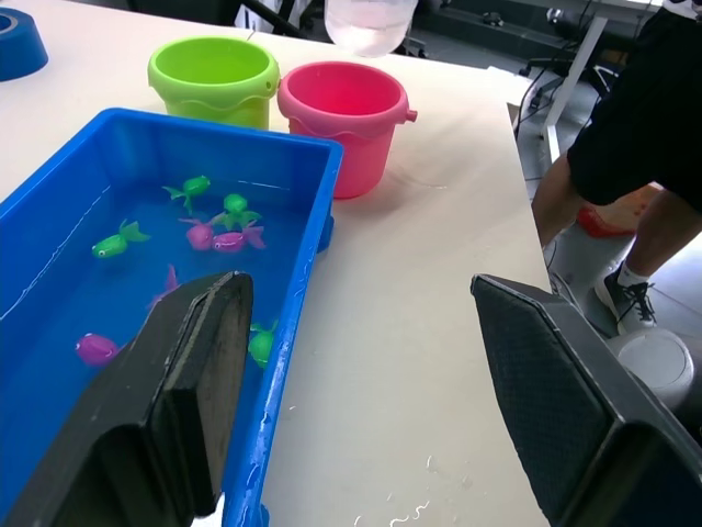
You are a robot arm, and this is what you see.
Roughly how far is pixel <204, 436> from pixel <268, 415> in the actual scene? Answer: ~13.1 cm
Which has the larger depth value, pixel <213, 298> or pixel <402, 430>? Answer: Pixel <402, 430> is more distant.
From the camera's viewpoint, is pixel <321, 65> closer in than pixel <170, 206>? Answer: no
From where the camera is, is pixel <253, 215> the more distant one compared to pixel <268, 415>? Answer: yes
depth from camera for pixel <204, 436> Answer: About 6.1 cm.
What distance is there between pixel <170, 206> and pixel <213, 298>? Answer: They're about 32.3 cm apart.
